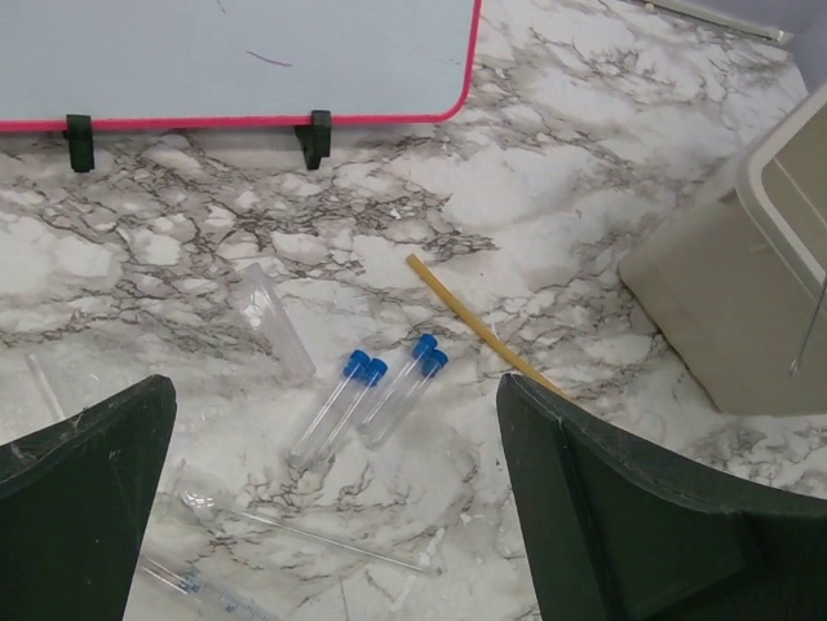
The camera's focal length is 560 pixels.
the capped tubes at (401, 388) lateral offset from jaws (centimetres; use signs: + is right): 3.2
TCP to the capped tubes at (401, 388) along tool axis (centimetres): 12.5
